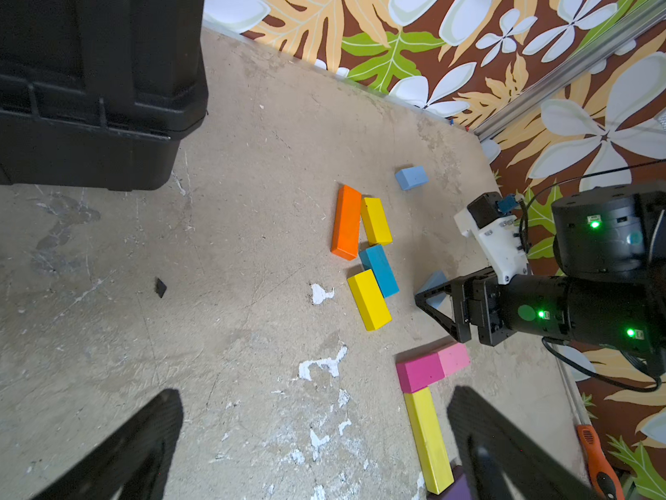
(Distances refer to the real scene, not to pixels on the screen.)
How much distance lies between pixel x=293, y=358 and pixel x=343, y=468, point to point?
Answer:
0.102 meters
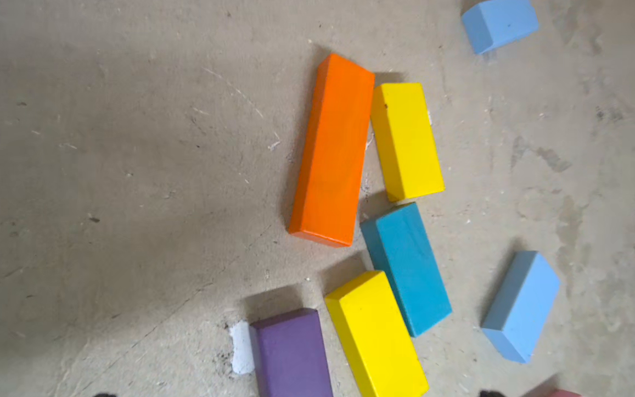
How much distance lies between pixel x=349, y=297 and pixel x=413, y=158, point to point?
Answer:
0.081 meters
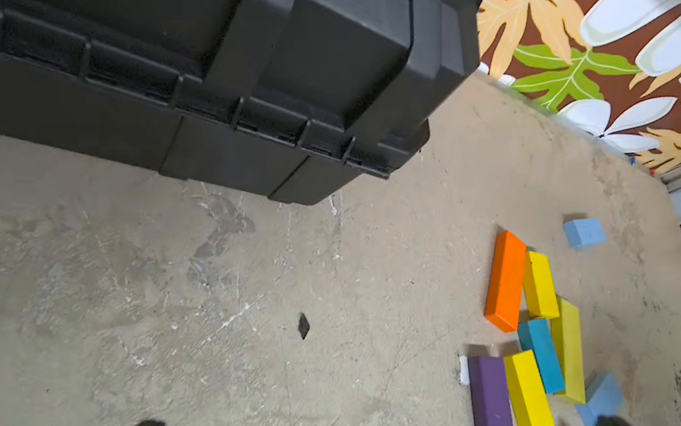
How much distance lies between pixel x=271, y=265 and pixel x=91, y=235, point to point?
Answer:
0.102 meters
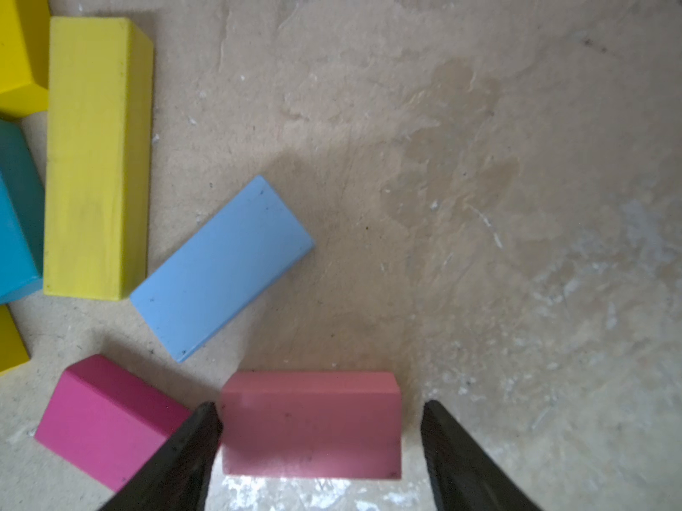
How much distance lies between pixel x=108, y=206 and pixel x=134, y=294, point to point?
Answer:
0.030 meters
